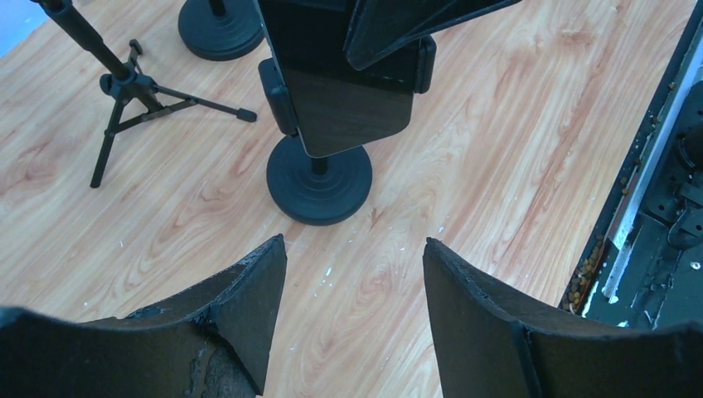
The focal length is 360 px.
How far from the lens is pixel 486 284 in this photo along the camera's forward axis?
0.317ft

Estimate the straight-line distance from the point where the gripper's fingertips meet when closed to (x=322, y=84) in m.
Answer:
0.081

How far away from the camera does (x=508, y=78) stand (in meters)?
0.441

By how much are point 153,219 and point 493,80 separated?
42.5 cm

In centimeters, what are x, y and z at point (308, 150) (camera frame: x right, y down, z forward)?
(-3.0, -3.1, 21.6)

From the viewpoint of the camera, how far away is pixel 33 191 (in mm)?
389

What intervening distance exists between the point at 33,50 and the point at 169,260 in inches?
13.36

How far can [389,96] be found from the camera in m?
0.200

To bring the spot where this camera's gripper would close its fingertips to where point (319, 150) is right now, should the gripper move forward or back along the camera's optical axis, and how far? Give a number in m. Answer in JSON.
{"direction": "forward", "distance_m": 0.070}

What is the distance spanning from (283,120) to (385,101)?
58mm

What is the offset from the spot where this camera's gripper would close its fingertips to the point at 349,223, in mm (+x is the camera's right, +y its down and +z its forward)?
(-8, 5, 231)

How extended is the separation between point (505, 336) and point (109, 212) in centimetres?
43.1

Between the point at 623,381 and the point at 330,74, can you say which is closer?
the point at 623,381

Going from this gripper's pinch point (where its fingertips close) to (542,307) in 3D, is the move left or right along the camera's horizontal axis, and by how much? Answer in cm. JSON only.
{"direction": "right", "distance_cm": 4.4}

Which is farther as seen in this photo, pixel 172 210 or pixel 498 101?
pixel 498 101

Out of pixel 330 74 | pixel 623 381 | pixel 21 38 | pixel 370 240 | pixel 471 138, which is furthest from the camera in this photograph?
pixel 21 38

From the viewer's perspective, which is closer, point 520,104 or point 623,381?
point 623,381

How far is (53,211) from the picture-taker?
38.2 centimetres

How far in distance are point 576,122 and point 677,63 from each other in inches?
6.73

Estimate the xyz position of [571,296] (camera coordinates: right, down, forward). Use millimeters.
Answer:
(220, 97, 365)

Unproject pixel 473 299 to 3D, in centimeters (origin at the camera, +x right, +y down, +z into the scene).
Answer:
(2.8, 2.4, 8.8)

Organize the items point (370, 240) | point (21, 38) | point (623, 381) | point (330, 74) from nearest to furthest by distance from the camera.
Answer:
point (623, 381) < point (330, 74) < point (370, 240) < point (21, 38)

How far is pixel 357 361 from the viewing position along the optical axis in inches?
13.34

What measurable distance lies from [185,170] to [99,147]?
0.353ft

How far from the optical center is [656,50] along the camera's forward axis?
45.8 cm

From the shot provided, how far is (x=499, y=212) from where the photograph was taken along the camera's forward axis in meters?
0.387

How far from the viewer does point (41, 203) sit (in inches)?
15.14
